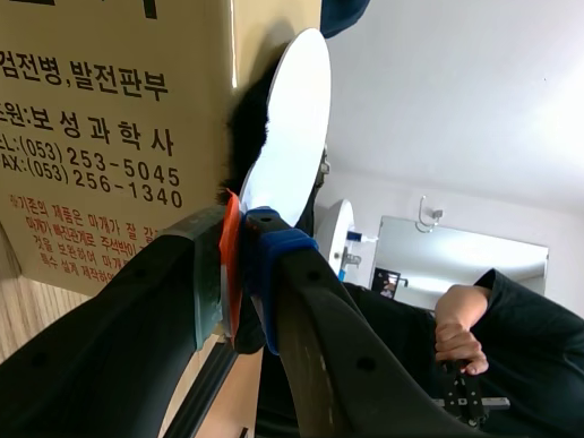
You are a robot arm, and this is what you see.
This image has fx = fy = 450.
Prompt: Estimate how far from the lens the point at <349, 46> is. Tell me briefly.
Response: About 4.8 feet from the camera.

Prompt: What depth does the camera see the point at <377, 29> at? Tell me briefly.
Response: Somewhere near 4.4 feet.

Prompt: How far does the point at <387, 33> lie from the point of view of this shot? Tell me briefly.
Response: About 4.5 feet.

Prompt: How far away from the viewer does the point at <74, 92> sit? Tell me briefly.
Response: 0.4 feet, roughly.

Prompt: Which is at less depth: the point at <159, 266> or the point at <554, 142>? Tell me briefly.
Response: The nearer one is the point at <159, 266>.

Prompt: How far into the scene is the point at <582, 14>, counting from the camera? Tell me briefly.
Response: Depth: 3.6 feet.

